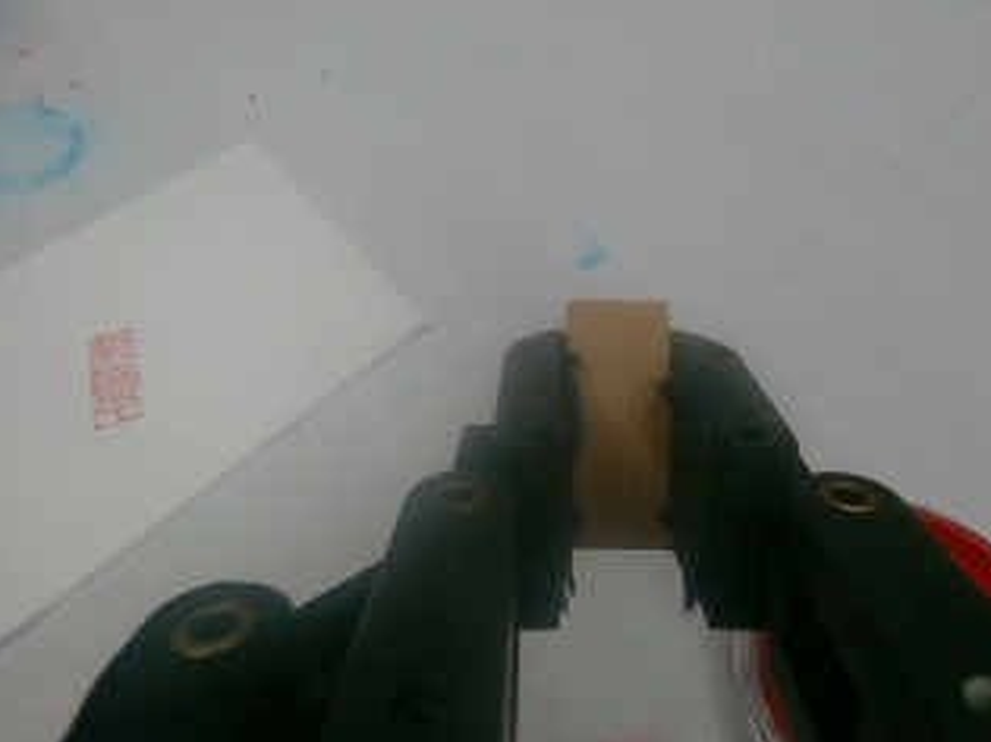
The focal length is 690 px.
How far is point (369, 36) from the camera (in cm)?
27.5
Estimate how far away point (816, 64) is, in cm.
28.1
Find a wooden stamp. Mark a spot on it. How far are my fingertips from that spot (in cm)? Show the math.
Where the fingertips would meet: at (612, 410), depth ≈ 11.2 cm
Wooden stamp: at (618, 410), depth ≈ 9.9 cm
Ahead = object depth − fingertip depth = 9.9 − 11.2 = -1.3 cm
Right of the fingertips ≈ 0.0 cm
Down from the fingertips ≈ -0.1 cm
Distance = √(ahead² + right² + down²) = √((-1.3)² + 0.0² + (-0.1)²) = 1.3 cm
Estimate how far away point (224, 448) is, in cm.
19.2
